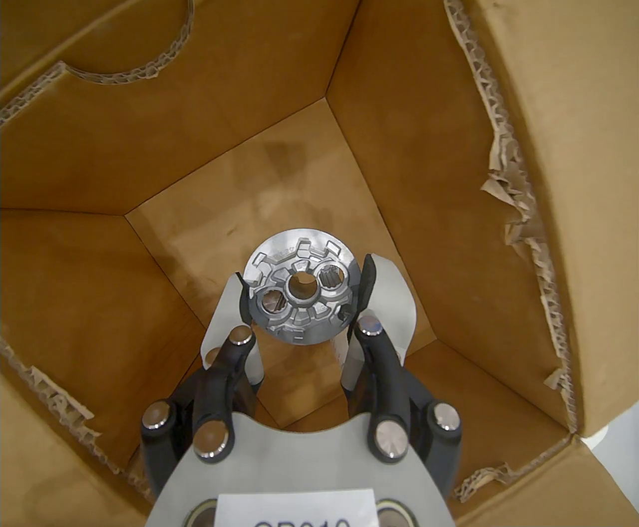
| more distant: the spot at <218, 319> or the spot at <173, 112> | The spot at <173, 112> |
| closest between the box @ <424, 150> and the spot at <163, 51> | The spot at <163, 51> |
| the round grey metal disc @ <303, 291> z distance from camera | 110 mm |
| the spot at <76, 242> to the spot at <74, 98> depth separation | 70 mm |
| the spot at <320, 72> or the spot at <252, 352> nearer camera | The spot at <252, 352> |
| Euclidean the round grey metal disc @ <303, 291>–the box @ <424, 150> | 115 mm |
